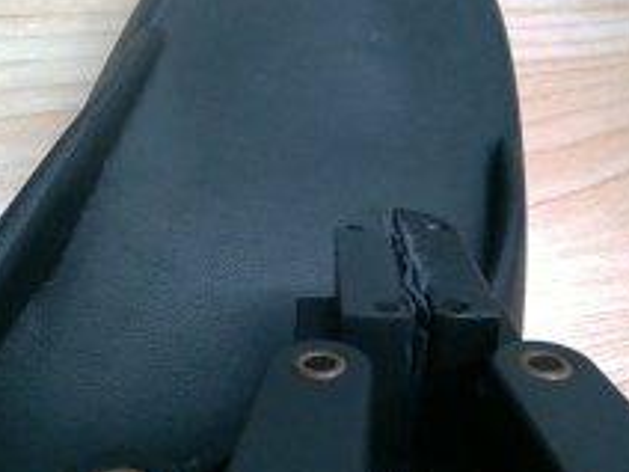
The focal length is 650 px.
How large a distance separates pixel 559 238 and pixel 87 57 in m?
0.128

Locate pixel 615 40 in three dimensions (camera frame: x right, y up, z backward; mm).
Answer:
(92, 60, -196)

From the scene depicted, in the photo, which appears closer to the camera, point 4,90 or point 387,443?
point 387,443

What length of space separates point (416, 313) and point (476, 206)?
0.078 m

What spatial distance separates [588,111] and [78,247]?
0.146m

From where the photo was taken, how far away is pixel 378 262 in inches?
3.64

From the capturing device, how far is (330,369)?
0.248 ft

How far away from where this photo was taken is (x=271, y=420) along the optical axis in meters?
0.065

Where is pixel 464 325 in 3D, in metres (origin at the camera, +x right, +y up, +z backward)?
(0.018, -0.011, -0.079)

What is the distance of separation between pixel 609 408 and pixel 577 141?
0.131m

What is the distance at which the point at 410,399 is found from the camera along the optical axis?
8.2 centimetres

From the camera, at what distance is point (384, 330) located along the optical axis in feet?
0.262

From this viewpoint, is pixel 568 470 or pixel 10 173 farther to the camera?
pixel 10 173

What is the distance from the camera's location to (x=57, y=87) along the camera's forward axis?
155 millimetres

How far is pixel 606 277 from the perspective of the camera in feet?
0.554

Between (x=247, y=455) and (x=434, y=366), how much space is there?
0.030 meters

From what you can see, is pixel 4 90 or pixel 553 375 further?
pixel 4 90

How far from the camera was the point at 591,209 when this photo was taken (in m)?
0.175

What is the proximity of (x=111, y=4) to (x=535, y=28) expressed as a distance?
120 millimetres

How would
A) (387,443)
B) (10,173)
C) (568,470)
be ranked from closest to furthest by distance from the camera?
(568,470)
(387,443)
(10,173)

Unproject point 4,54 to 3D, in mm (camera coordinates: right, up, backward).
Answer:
(-73, 43, -155)

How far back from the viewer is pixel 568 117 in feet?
0.601

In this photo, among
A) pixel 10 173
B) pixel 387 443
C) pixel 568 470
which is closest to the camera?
pixel 568 470
